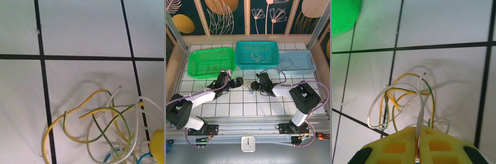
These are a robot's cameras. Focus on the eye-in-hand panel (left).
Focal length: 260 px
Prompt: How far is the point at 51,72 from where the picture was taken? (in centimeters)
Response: 20.0 centimeters

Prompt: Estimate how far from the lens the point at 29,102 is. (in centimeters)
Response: 18.5 centimeters

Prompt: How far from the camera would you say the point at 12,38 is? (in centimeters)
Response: 18.6 centimeters

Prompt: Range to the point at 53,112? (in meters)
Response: 0.195 meters

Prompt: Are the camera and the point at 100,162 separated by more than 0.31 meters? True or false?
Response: false

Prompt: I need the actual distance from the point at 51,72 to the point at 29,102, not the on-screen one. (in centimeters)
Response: 3.0 centimeters

